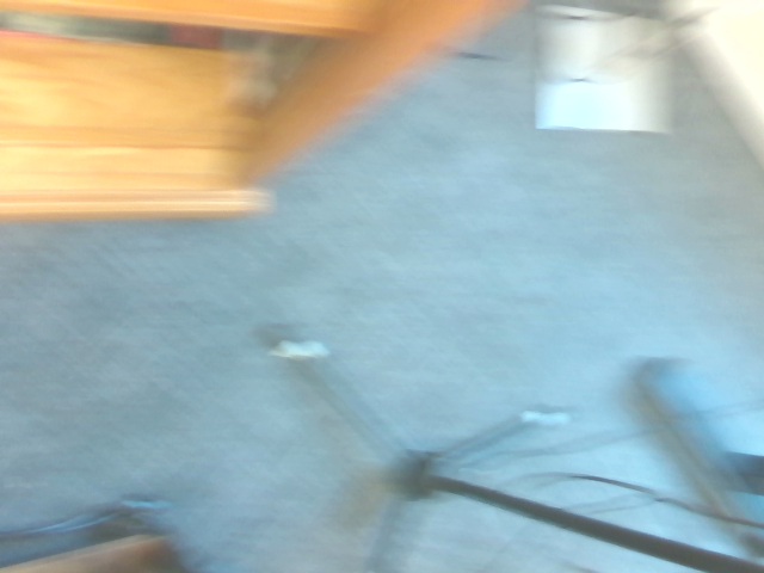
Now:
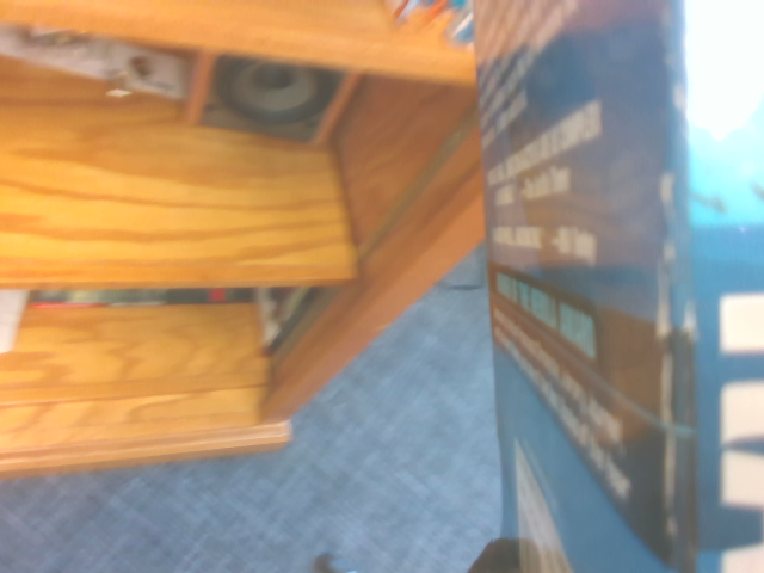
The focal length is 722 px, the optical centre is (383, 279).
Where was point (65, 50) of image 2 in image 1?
out of view
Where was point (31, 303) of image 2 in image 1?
out of view
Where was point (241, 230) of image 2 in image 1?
out of view
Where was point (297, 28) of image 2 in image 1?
out of view
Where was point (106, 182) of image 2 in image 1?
out of view
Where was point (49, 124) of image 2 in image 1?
out of view
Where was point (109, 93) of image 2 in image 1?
out of view
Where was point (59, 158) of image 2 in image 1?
out of view
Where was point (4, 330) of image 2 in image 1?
out of view
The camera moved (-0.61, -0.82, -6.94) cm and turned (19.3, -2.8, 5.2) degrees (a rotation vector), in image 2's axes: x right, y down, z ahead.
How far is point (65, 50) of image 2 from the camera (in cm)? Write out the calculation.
Same point in image 1: out of view, so can't triangulate
Depth: about 69.8 cm
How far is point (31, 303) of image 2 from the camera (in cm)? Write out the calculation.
Same point in image 1: out of view, so can't triangulate
Depth: about 96.3 cm
